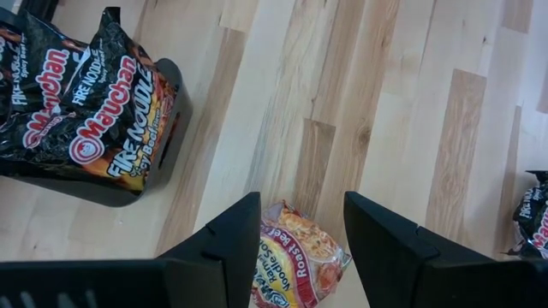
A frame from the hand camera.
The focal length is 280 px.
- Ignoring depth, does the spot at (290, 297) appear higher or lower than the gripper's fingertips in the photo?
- Lower.
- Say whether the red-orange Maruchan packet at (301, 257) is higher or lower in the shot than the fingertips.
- Lower.
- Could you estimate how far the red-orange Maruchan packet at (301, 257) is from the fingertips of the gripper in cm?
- 18.9 cm.
